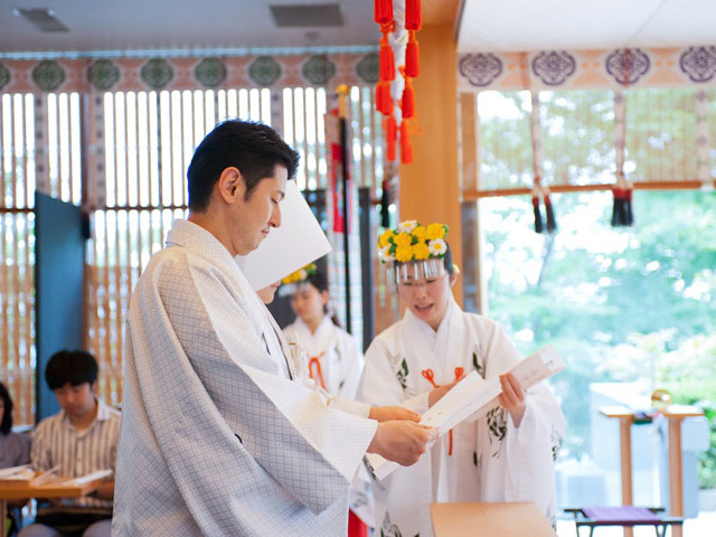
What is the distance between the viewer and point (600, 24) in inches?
193

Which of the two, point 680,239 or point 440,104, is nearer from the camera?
point 440,104

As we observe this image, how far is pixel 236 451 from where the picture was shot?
1521 millimetres

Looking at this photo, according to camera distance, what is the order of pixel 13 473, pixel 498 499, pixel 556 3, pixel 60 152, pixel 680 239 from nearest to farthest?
pixel 498 499 → pixel 13 473 → pixel 556 3 → pixel 60 152 → pixel 680 239

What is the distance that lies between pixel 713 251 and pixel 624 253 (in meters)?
0.99

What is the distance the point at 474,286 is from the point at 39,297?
3.21 m

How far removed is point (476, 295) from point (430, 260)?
2.89 m

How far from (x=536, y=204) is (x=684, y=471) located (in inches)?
83.2

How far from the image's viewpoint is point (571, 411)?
856cm

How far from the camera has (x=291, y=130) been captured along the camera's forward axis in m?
6.55

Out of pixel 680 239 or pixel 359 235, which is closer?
pixel 359 235

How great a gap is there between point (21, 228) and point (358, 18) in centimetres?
328

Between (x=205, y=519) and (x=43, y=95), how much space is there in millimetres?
5971

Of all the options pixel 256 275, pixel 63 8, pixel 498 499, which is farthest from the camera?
pixel 63 8

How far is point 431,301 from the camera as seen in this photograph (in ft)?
9.75

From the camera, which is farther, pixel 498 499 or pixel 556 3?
pixel 556 3

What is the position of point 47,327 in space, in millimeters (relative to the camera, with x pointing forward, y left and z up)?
(5852, 2329, -440)

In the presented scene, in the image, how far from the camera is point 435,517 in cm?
234

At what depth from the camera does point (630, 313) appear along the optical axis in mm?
8732

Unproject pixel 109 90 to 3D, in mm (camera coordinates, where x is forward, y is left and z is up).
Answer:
(6608, 2110, 1513)

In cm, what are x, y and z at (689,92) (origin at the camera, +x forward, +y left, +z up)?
(566, -242, 129)

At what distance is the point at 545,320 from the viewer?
28.1ft

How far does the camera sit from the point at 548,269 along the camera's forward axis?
27.7 ft
